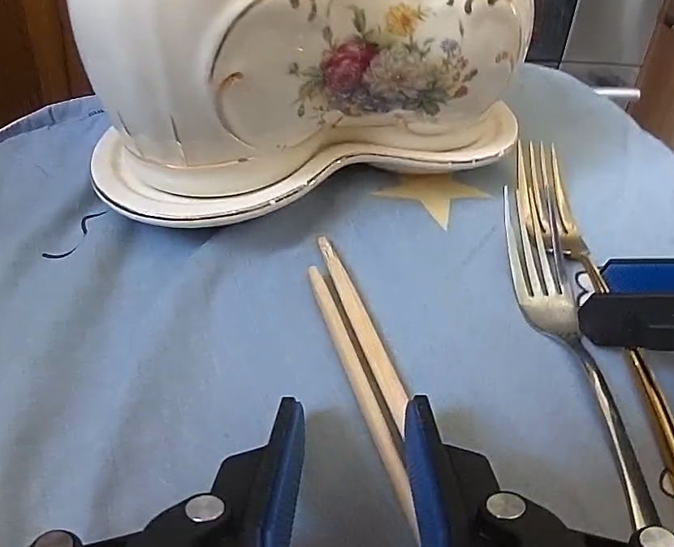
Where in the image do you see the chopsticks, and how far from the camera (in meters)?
[356, 346], 0.150 meters

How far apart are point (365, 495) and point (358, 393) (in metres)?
0.030

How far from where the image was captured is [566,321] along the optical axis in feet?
0.538

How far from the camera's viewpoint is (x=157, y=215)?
6.32 inches

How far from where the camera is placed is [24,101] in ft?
1.209

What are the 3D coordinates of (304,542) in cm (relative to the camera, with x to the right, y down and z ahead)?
(-0.8, 6.5, 10.8)

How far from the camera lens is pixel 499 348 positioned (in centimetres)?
15.4

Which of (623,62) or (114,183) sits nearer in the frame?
(114,183)

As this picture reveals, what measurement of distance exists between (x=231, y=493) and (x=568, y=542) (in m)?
0.061

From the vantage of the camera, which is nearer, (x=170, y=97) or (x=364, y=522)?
(x=364, y=522)

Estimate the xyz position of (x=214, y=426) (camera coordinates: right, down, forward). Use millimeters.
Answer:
(-33, 41, 128)

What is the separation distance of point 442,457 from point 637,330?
90 mm

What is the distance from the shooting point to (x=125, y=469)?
11.6 cm

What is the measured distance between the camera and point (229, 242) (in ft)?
0.582

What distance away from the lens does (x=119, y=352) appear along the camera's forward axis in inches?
5.52

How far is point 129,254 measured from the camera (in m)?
0.169

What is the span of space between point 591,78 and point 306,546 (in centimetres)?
74.7

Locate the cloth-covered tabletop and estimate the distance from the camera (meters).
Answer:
(48, 329), 0.142 meters
